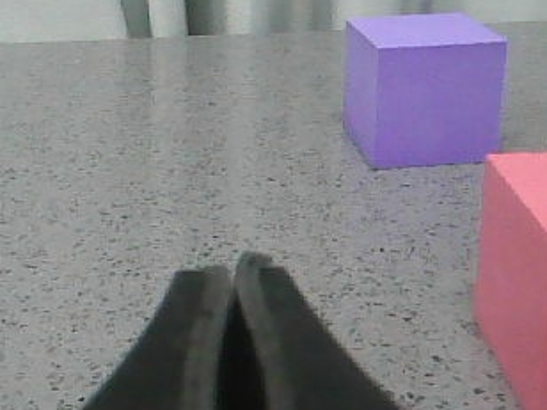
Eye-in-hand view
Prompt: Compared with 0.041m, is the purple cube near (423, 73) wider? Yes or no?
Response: yes

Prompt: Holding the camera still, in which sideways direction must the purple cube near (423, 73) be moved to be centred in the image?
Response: left

